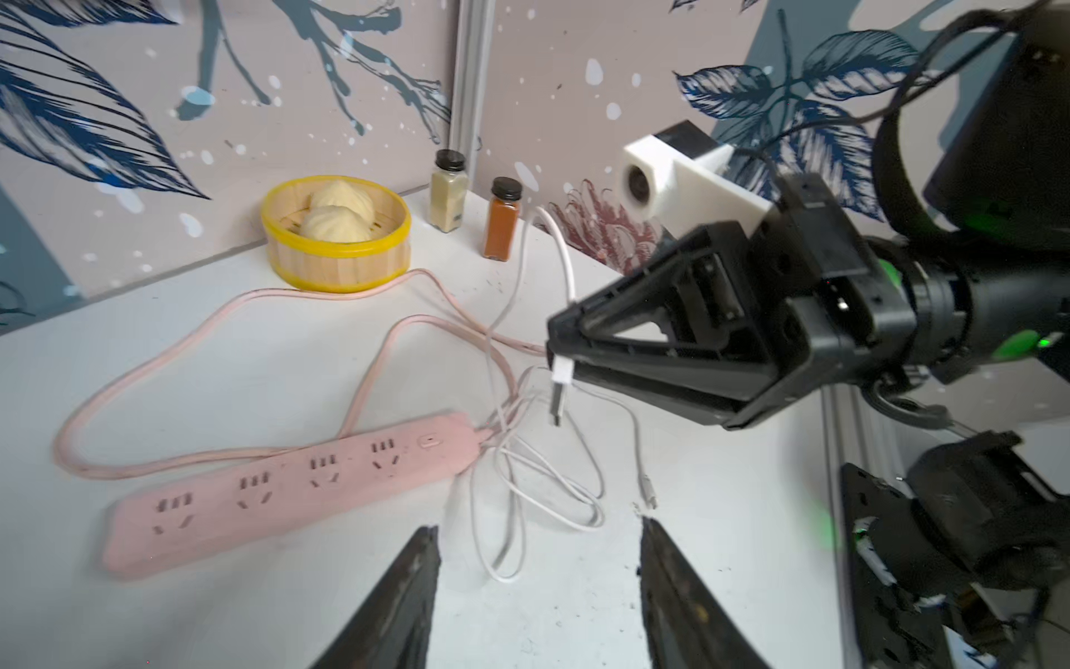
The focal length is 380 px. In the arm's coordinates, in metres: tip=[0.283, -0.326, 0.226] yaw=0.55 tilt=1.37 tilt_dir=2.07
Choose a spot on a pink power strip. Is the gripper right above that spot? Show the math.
Pink power strip: pixel (176, 523)
Spot straight below the gripper: below the image
Offset right in the image ≈ -0.185 m
Offset up in the image ≈ 0.069 m
Image right, in the arm's axes = (cos(yaw), sin(yaw)) = (cos(0.55), sin(0.55)) = (0.853, 0.523)
Image up, in the arm's axes = (-sin(yaw), cos(yaw)) = (-0.523, 0.853)
Move = offset right × image right + offset up × image up = -0.185 × (0.853, 0.523) + 0.069 × (-0.523, 0.853) = (-0.194, -0.038) m
New position = tip + move = (0.283, -0.326) + (-0.194, -0.038) = (0.089, -0.364) m
Length of the move = √((-0.194)² + (-0.038)²) = 0.198 m
Lined up (within 0.02 m)? 0.198 ≥ 0.02, so no
